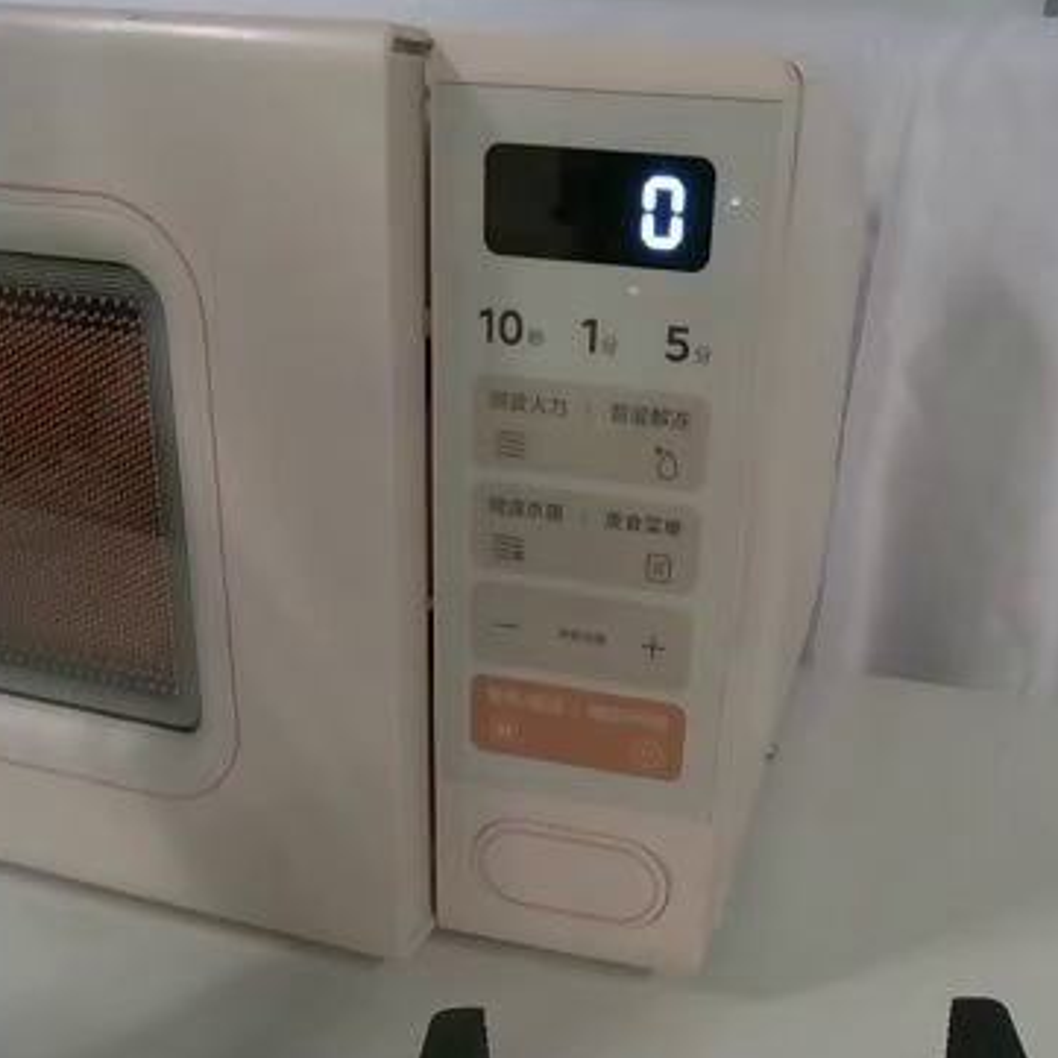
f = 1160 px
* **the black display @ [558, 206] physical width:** 0.02 m
